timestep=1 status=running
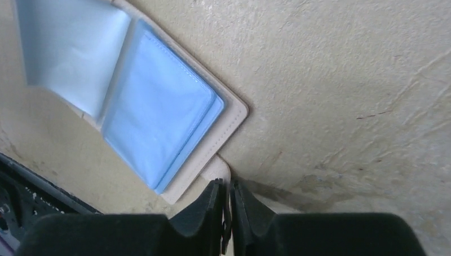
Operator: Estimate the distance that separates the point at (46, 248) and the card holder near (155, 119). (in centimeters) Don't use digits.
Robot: Thirteen centimetres.
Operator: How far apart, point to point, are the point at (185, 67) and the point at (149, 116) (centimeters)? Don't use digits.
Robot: Five centimetres.
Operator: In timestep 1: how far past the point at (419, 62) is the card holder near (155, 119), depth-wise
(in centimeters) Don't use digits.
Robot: Six centimetres.
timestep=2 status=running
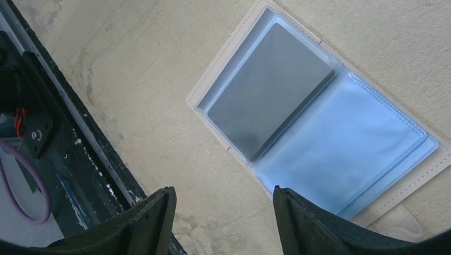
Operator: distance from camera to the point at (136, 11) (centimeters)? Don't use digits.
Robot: Twenty-seven centimetres.
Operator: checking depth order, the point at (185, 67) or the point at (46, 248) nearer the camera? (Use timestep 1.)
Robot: The point at (46, 248).
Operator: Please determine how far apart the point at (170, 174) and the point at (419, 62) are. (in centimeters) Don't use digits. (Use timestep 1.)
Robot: Fifteen centimetres.
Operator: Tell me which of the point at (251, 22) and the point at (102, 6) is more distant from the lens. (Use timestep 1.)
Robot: The point at (102, 6).
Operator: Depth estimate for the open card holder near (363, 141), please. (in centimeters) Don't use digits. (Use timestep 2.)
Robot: Seventeen centimetres.
